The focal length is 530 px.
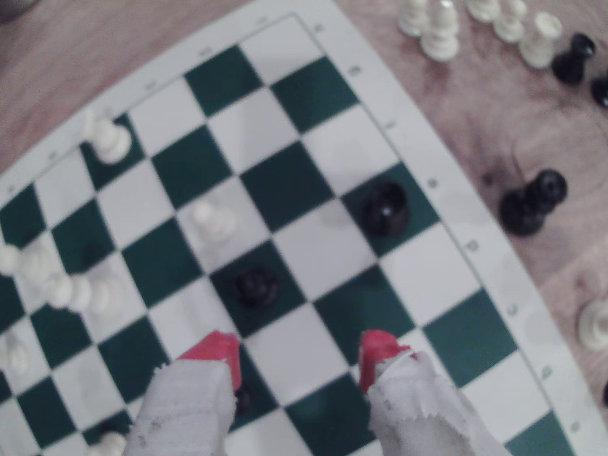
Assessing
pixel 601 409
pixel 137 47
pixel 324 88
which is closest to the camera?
pixel 601 409

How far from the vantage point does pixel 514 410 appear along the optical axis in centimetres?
22.0

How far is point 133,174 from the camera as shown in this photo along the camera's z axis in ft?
0.893

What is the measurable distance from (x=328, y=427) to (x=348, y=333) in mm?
46

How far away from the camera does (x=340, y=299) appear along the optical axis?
0.244 meters

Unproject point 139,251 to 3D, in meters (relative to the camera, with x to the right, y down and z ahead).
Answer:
(-0.086, 0.012, 0.262)

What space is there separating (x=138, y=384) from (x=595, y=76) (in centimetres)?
31.1

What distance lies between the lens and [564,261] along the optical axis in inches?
9.20

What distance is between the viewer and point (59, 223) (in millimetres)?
272

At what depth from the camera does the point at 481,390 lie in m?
0.225

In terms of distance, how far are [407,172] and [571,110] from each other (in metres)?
0.107

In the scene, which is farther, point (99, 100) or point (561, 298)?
point (99, 100)

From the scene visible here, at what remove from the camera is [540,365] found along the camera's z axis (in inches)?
8.79

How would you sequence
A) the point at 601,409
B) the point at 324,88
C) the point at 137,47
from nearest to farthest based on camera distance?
the point at 601,409
the point at 324,88
the point at 137,47

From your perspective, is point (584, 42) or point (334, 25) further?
point (334, 25)

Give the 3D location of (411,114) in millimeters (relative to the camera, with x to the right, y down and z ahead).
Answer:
(55, -59, 261)

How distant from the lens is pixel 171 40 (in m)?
0.291

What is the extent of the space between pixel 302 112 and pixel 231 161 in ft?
0.147

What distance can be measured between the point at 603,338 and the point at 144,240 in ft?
0.786

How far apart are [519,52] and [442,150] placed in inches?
3.28

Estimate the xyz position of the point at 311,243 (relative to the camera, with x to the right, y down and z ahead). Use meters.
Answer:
(0.004, 0.007, 0.251)

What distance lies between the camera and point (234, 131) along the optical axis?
0.270m
